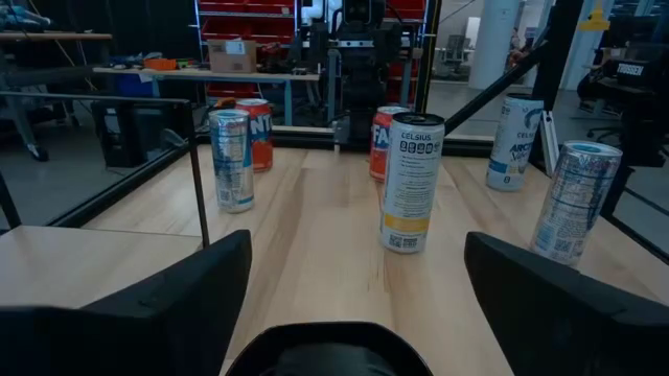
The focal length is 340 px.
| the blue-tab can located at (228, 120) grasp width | 49 millimeters |
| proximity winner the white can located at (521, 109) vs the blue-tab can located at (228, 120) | the blue-tab can |
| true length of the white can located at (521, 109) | 155 millimeters |
